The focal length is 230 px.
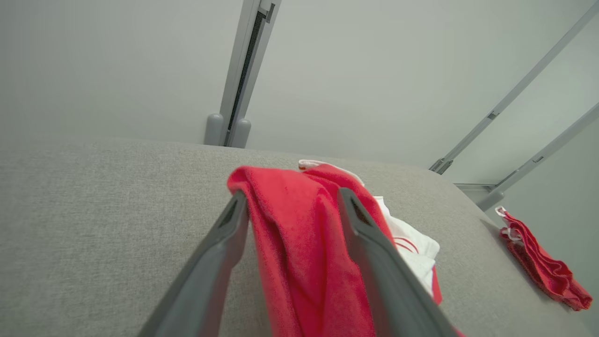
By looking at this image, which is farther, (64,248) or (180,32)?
(180,32)

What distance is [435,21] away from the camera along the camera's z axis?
0.569 meters

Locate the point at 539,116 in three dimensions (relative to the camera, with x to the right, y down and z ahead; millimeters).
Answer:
(1141, -295, 1035)

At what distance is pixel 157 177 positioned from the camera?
0.224m

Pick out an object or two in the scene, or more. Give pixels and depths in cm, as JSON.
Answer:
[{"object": "garment", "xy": [290, 244], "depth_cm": 10.8}]

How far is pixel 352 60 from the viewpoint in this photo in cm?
57.8

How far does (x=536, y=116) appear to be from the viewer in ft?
3.393

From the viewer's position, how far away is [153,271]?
158 mm

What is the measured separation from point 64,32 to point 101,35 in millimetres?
55

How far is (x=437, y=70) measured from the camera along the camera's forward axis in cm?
68.4

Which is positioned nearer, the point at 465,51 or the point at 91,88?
the point at 91,88

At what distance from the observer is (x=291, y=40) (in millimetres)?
500

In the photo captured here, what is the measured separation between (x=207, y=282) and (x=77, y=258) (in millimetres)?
148

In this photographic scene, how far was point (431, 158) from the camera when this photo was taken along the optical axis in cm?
105.2

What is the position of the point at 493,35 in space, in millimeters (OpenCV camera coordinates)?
(583, -429, 655)

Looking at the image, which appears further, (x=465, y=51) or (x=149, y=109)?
(x=465, y=51)

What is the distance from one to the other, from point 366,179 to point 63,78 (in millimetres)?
586

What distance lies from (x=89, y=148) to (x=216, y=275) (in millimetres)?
251
